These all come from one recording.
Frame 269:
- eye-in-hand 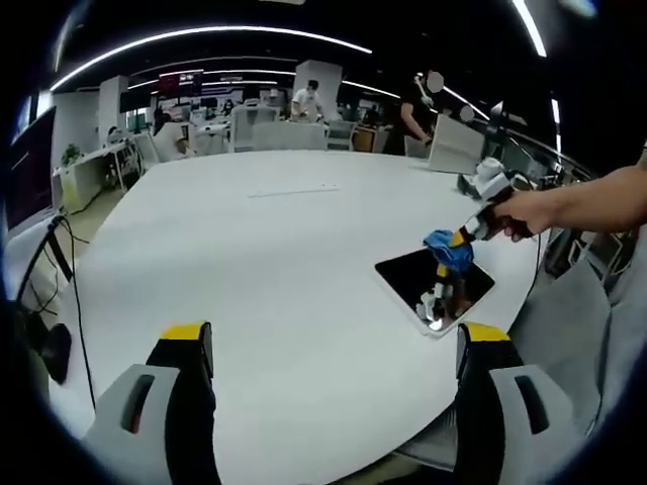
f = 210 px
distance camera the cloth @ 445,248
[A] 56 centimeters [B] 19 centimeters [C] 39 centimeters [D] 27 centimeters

[C]

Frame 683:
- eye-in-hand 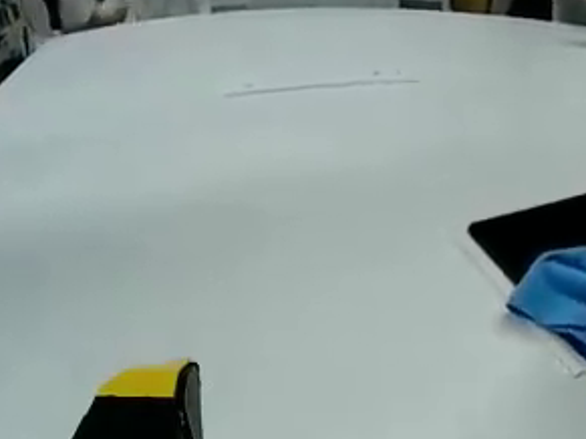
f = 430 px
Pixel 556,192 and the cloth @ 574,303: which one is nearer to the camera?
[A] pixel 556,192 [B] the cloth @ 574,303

[B]

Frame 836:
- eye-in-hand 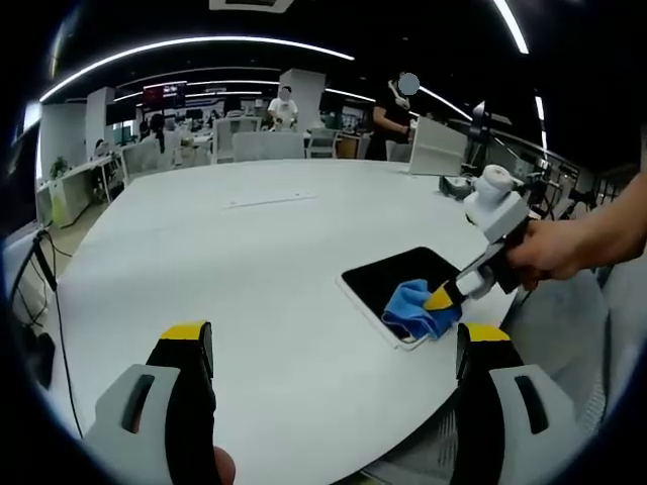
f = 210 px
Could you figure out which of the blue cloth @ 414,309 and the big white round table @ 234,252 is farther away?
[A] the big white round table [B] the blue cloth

[A]

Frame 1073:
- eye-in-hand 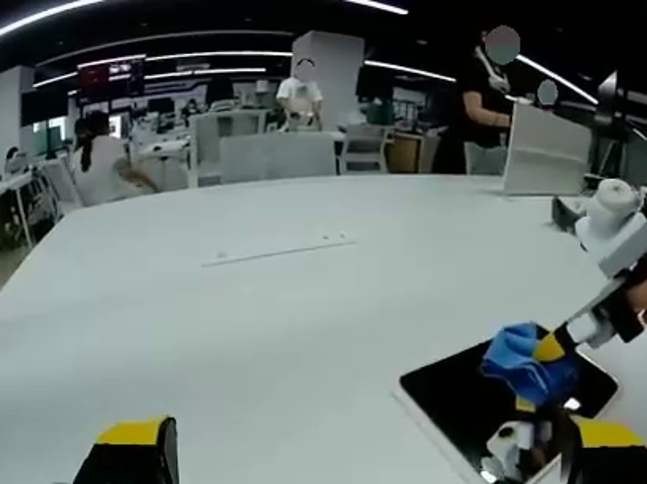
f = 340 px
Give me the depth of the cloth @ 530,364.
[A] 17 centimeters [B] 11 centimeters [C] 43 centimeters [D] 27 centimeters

[D]

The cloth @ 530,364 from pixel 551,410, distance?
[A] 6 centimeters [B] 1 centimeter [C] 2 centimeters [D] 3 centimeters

[A]

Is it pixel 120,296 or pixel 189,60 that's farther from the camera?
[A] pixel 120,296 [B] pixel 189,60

[B]

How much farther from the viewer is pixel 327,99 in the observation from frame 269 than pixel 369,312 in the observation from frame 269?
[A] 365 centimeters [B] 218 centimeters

[A]

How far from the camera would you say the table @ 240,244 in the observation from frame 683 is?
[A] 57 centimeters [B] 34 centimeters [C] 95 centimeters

[B]

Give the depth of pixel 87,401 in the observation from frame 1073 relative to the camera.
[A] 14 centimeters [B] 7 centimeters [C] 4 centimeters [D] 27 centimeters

[D]

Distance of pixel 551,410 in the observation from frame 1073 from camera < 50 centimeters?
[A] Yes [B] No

[A]

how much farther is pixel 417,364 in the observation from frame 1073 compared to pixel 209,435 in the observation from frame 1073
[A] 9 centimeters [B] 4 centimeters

[A]

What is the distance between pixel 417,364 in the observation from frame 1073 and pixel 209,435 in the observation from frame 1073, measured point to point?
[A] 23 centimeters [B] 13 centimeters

[A]

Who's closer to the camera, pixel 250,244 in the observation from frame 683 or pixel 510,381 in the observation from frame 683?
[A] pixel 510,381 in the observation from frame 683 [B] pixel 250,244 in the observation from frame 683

[A]

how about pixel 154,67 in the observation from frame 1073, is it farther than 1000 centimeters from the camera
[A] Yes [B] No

[B]

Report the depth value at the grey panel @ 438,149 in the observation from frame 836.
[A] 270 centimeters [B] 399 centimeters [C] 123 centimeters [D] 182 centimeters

[C]

